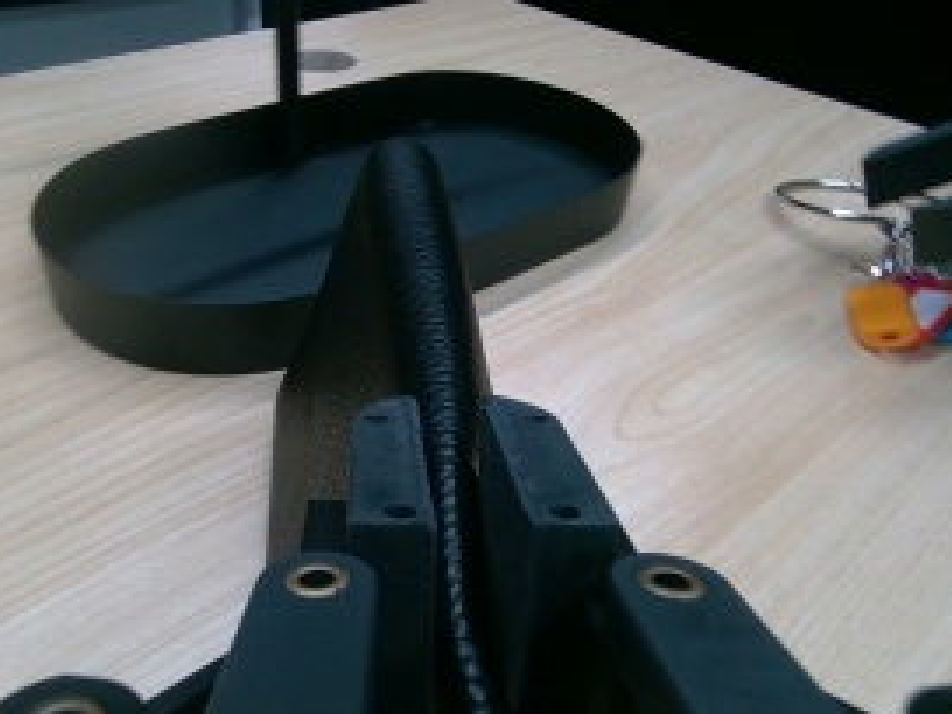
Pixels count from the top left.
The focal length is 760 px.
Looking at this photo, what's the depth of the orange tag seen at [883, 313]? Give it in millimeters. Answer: That's 308 millimeters.
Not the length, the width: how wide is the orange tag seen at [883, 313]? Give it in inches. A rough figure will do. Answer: 1 inch wide.
